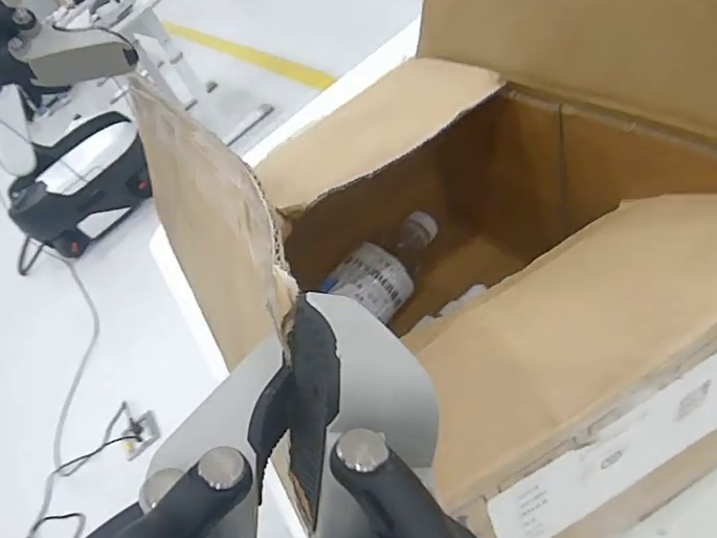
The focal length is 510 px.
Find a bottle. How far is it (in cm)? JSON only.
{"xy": [380, 275], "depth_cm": 37.5}
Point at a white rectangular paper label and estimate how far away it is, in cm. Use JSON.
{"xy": [565, 491], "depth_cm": 19.7}
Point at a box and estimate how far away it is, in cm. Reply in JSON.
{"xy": [681, 45], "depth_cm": 20.0}
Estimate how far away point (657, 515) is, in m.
0.277
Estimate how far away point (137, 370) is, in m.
1.636
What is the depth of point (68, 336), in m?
1.937
